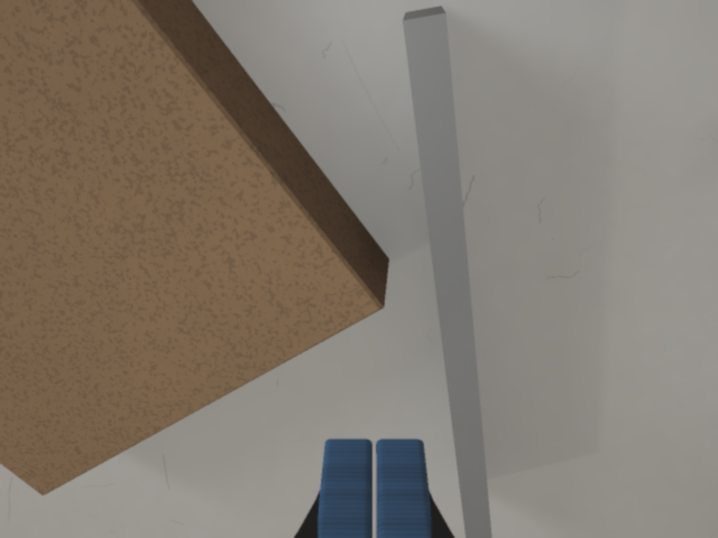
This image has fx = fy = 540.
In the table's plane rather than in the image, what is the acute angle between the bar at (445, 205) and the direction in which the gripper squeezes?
81 degrees
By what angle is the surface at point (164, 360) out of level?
0 degrees
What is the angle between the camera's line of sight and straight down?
29 degrees
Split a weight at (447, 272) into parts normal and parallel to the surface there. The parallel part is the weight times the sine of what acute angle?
0 degrees
